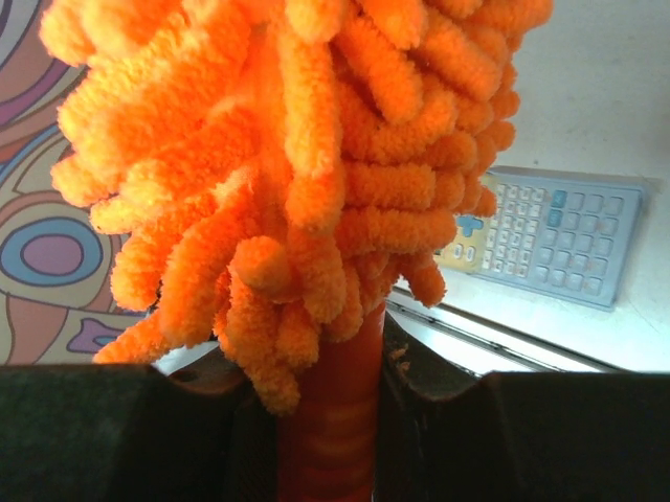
### Could you work out the distance between the surface at (178, 307) and the surface at (44, 418)? Give it in centimetres. Spell it out.
Three centimetres

### Could you work out the distance between the surface at (32, 273) and the surface at (395, 230)? Give it in centimetres. Spell it out.
Sixty-three centimetres

### Could you work out the distance between the surface at (228, 361) and the surface at (570, 237)? Give it in centimetres. Spell it out.
Twenty-six centimetres

### Okay, the surface at (178, 307) versus the surface at (570, 237): which one's closer to the camera?
The surface at (178, 307)

### Between the surface at (395, 230) and the surface at (44, 418), which is at greater depth?
The surface at (395, 230)

### Does the camera see the surface at (228, 361) from a shorter distance than the surface at (32, 273)?
Yes

### how far away is the surface at (232, 217) from the camera in this shot
Give it in centimetres. Spell it out.
Seven centimetres

